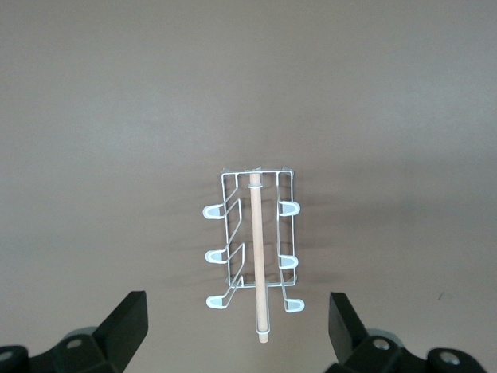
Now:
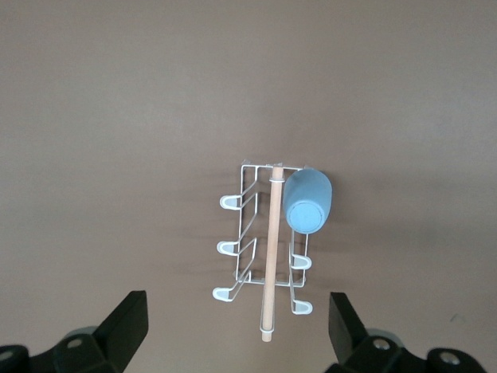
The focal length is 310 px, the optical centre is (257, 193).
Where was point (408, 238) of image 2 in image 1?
[389, 226]
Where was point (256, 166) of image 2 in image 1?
[235, 174]
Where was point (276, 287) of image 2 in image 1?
[269, 288]
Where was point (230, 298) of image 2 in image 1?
[224, 305]
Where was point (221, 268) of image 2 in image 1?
[212, 277]
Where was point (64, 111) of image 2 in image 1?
[38, 139]
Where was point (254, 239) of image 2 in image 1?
[242, 244]
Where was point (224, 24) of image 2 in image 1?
[188, 38]
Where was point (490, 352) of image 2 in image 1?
[476, 324]
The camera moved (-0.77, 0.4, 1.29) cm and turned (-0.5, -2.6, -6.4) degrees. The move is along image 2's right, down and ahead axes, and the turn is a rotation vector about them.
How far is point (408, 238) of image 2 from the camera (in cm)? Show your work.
Match in image 1: (389, 226)
Lens distortion: small
Corrected for the turn = (389, 226) rotated by (0.5, 2.6, 6.4) degrees = (401, 239)
Shift in x = 401 − 408 = -7 px, too small to triangulate
Depth ≈ 57.9 cm
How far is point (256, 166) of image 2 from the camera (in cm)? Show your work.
Match in image 1: (235, 174)
Lens distortion: small
Corrected for the turn = (235, 174) rotated by (0.5, 2.6, 6.4) degrees = (251, 170)
Shift in x = 251 − 256 = -5 px, too small to triangulate
Depth ≈ 57.5 cm
